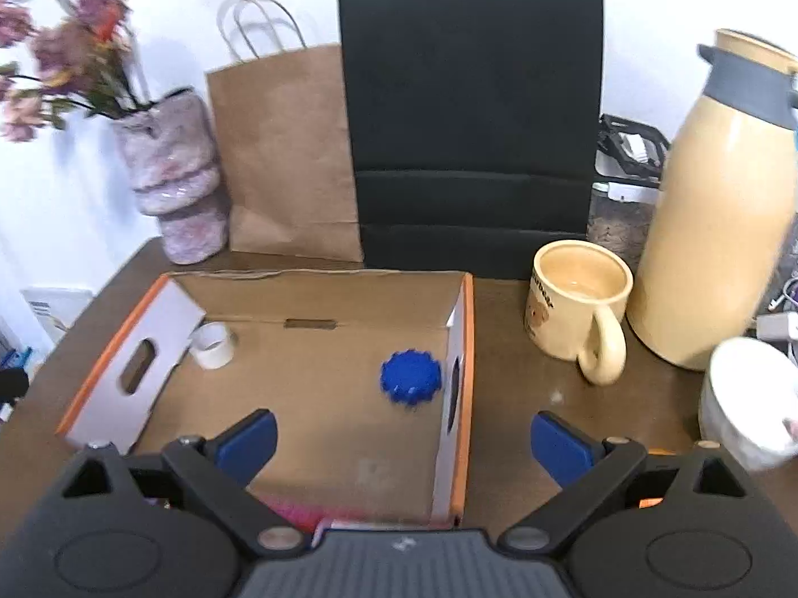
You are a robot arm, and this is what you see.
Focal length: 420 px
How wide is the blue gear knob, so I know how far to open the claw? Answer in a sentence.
Width-wise, the blue gear knob comes in at 2.1 inches.
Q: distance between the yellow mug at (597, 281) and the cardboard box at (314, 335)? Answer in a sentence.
The yellow mug at (597, 281) and the cardboard box at (314, 335) sit about 11.4 inches from each other.
